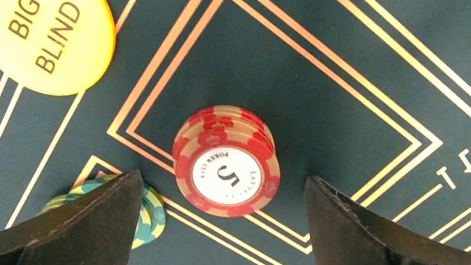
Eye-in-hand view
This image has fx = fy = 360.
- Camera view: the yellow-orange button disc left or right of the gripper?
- left
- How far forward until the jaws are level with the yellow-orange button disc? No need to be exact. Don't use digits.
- three centimetres
